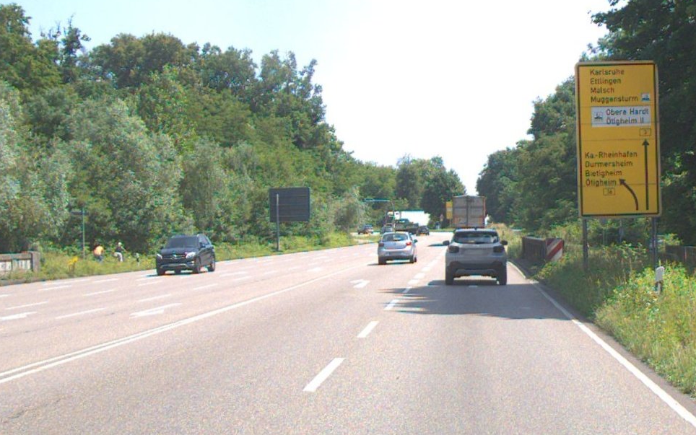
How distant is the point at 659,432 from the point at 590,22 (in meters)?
24.5

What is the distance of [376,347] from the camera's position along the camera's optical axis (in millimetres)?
15749

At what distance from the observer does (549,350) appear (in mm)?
15205

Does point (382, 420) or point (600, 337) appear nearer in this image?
point (382, 420)

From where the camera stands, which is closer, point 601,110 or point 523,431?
point 523,431

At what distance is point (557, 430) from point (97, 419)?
3.79 m

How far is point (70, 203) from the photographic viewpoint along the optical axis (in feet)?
239

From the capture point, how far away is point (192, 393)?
11318mm

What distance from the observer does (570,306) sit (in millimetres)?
23675

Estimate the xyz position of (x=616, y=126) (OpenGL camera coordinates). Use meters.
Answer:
(6.81, 2.22, -29.19)

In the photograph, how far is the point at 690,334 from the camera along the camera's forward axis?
44.4ft

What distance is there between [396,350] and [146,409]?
5.53 m

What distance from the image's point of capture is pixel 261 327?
19.0 meters

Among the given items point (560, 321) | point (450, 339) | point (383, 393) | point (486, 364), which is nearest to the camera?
point (383, 393)

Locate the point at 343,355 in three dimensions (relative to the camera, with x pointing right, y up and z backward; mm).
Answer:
(-49, -1655, -14759)

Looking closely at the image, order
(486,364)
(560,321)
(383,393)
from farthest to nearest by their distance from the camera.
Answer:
(560,321) → (486,364) → (383,393)

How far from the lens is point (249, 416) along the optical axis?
386 inches

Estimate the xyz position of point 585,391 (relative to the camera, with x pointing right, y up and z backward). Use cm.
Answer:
(237, -166, -1148)

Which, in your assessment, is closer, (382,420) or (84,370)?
(382,420)

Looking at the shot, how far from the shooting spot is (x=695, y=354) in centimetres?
1275

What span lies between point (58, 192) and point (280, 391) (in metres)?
62.9

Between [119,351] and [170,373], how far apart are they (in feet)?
9.63

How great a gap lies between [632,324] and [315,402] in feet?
23.2
